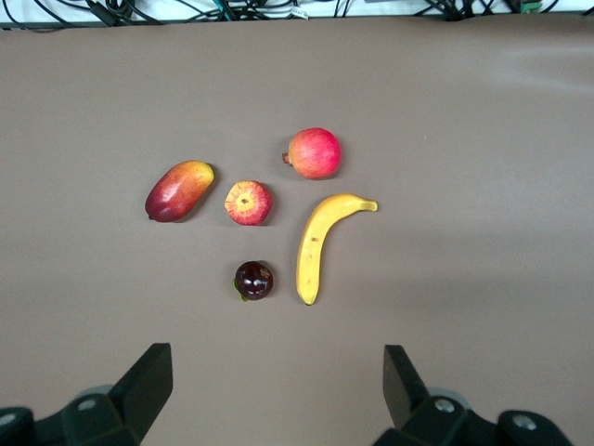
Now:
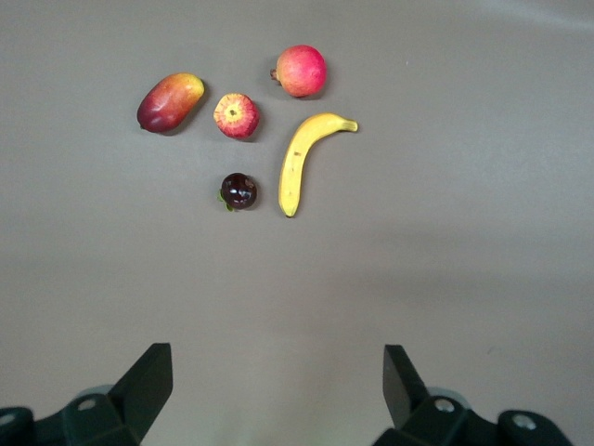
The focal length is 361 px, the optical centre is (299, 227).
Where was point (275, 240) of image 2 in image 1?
[294, 329]
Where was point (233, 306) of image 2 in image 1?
[251, 403]
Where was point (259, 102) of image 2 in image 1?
[272, 185]
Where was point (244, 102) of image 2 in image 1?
[256, 190]
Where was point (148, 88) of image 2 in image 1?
[157, 178]
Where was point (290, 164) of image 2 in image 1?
[307, 251]
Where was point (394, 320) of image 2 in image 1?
hidden
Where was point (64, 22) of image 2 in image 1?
[73, 116]
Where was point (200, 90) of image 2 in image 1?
[210, 177]
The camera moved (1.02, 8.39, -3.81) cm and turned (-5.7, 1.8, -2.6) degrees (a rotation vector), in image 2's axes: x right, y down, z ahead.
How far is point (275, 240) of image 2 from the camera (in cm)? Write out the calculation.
In image 1: (294, 329)
Lens distortion: small
Corrected for the turn = (294, 329) rotated by (5.7, -1.8, 2.6) degrees = (279, 291)
Parallax in y = 291 - 240 = 51 px
Pixels from centre = 291 - 227 = 64 px
Depth = (focal length * move down - pixels from centre * move ahead) / parallax = (361 * 8.39 - 64 * (-3.81)) / 51 = (3028.79 - (-243.84)) / 51 = 3272.63 / 51 = 64.2 cm
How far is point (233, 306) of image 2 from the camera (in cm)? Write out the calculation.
In image 1: (251, 403)
Lens distortion: small
Corrected for the turn = (251, 403) rotated by (5.7, -1.8, 2.6) degrees = (235, 359)
Parallax in y = 359 - 306 = 53 px
Pixels from centre = 359 - 227 = 132 px
Depth = (focal length * move down - pixels from centre * move ahead) / parallax = (361 * 8.39 - 132 * (-3.81)) / 53 = (3028.79 - (-502.92)) / 53 = 3531.71 / 53 = 66.6 cm
